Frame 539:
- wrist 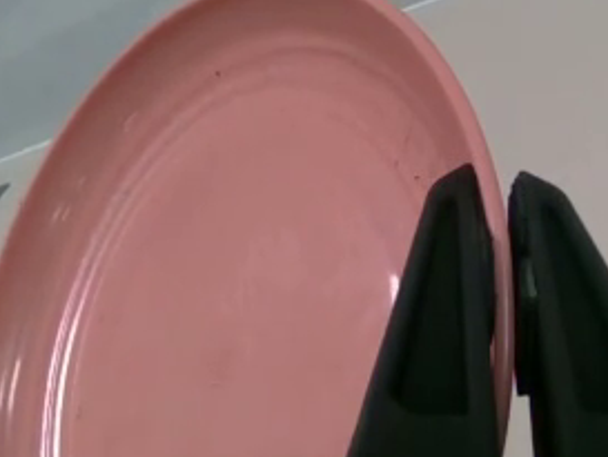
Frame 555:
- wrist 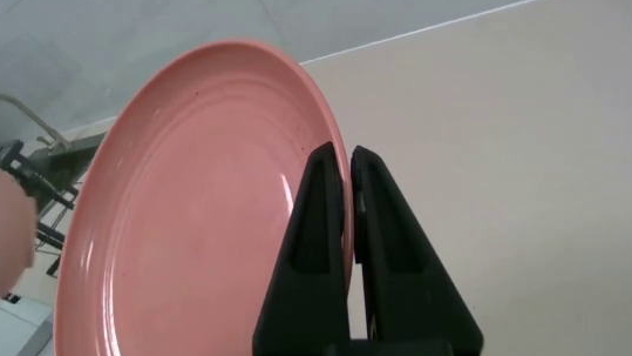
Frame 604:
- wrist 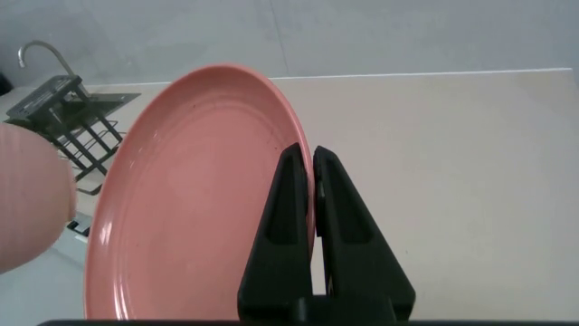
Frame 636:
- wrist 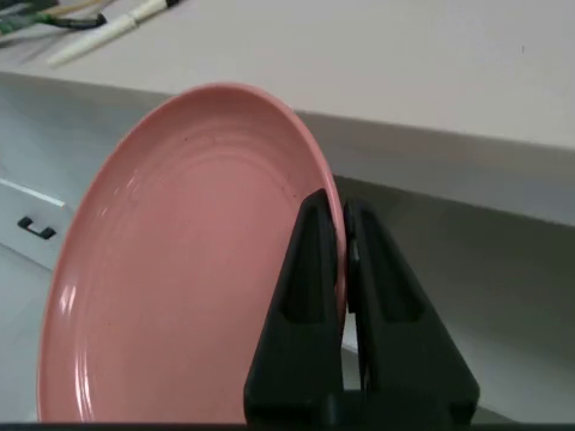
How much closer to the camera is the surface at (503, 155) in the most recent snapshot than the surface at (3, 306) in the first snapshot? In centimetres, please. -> 3.9 centimeters.
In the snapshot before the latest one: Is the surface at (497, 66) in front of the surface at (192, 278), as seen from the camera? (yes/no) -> No.
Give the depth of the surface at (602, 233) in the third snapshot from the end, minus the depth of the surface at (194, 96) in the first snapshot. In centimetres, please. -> 10.2 centimeters.
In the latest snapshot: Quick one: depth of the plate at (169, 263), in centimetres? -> 16.8 centimeters.
